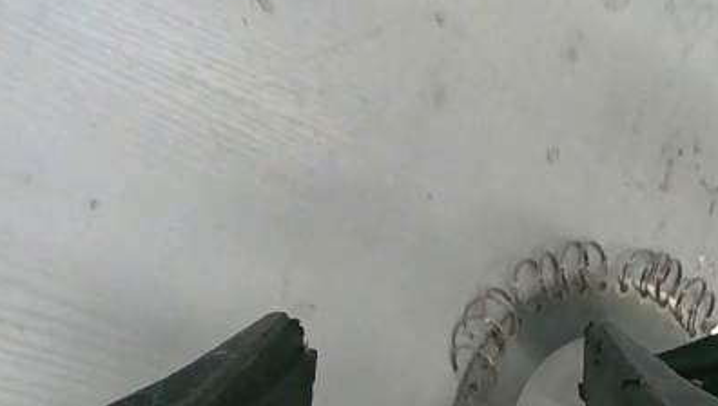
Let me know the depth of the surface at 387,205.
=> approximately 12.9 inches
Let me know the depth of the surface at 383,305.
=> approximately 12.9 inches
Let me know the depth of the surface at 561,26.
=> approximately 13.5 inches
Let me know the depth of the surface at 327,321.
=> approximately 12.7 inches
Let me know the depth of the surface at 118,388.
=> approximately 12.0 inches
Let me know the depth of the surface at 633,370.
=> approximately 4.1 inches
